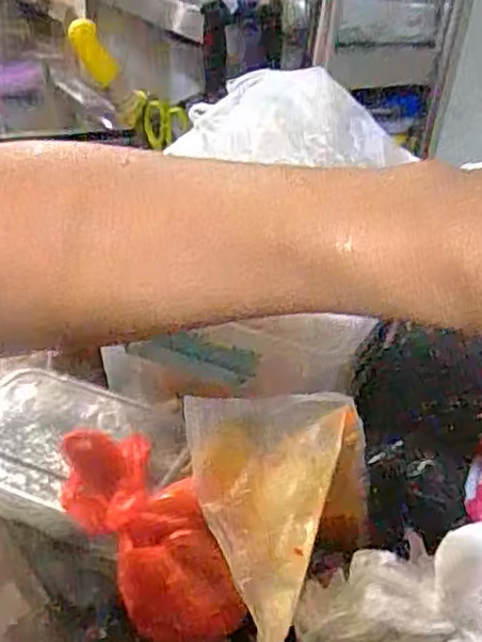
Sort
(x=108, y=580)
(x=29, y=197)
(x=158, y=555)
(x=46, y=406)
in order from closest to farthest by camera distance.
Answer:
(x=29, y=197), (x=158, y=555), (x=108, y=580), (x=46, y=406)

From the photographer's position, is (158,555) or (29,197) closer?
(29,197)

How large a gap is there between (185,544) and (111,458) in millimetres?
77

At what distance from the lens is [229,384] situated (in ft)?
1.924

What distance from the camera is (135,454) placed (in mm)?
464

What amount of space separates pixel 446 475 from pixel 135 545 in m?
0.292

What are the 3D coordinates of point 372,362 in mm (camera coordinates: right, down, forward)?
(110, 34, 570)

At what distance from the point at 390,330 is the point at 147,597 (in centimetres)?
27.5

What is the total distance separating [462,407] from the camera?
566mm

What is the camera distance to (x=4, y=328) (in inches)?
10.49

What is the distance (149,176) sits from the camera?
0.241m

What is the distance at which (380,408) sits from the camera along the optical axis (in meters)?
0.580

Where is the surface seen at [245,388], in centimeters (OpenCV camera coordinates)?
(0.4, 5.8, 59.4)

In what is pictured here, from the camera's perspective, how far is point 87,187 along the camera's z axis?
24.6 cm

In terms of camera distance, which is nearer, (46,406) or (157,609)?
(157,609)

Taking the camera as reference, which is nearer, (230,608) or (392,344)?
(230,608)

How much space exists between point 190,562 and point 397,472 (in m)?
0.243

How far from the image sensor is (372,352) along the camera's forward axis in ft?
1.854

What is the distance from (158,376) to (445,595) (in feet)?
1.008

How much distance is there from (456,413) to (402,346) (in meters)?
0.074

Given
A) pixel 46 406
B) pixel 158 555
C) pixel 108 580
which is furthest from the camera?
pixel 46 406

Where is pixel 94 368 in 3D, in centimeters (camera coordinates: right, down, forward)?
(-12.6, 4.1, 60.0)

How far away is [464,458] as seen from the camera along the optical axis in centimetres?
57.2
